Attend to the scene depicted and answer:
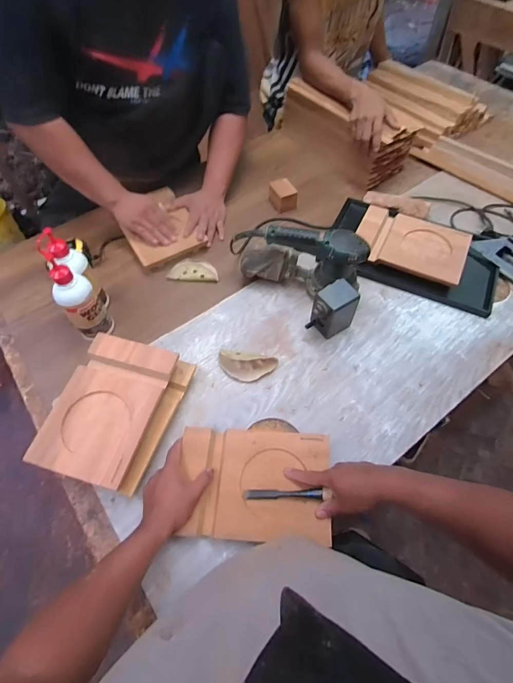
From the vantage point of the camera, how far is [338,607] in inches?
11.28

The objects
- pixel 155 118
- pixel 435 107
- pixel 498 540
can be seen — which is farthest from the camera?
pixel 435 107

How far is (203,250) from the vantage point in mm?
927

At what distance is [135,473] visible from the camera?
611 millimetres

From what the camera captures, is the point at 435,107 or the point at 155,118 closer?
the point at 155,118

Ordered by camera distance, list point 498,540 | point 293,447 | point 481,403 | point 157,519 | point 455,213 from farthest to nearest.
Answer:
point 481,403 → point 455,213 → point 293,447 → point 157,519 → point 498,540

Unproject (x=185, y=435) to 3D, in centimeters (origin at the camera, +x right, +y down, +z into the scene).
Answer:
(-12.5, 16.6, 64.7)

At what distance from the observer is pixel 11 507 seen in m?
1.436

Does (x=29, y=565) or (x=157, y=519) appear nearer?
(x=157, y=519)

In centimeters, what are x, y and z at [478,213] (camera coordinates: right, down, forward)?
(59.1, -34.2, 97.6)

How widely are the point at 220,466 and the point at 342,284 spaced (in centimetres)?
41.2

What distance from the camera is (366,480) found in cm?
51.3

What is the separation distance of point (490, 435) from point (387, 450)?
1119 millimetres

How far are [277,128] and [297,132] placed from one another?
0.156 metres

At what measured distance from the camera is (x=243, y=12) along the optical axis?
1.791 metres

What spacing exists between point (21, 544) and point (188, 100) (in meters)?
1.609

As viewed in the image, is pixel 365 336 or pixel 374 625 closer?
pixel 374 625

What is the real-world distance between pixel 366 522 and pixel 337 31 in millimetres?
1598

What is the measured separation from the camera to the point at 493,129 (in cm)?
124.8

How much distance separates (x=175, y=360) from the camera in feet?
2.272

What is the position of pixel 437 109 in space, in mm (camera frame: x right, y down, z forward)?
(581, -742, 1175)

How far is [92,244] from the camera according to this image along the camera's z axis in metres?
0.966

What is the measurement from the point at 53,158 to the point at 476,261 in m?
1.019
